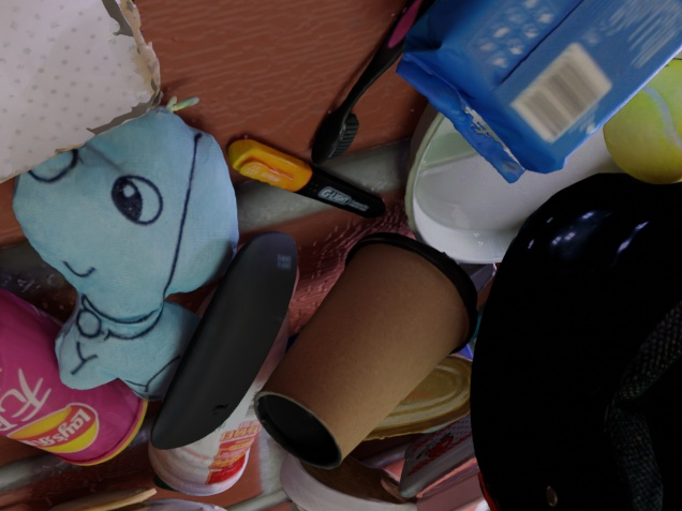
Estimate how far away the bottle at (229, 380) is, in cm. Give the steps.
Edge pixels: (285, 233), (181, 494)
Physical size across the line of sight ≈ 17.4 cm
Apparent size = √((285 - 181)² + (494 - 233)²) = 281 px
Focal length ≈ 980 px
Depth = focal length · physical size / apparent size = 980 · 17.4 / 281 = 60.7 cm
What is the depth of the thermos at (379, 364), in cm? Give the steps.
Edge pixels: (437, 251), (303, 461)
Physical size across the line of sight ≈ 14.7 cm
Apparent size = √((437 - 303)² + (461 - 251)²) = 249 px
Depth = focal length · physical size / apparent size = 980 · 14.7 / 249 = 57.9 cm
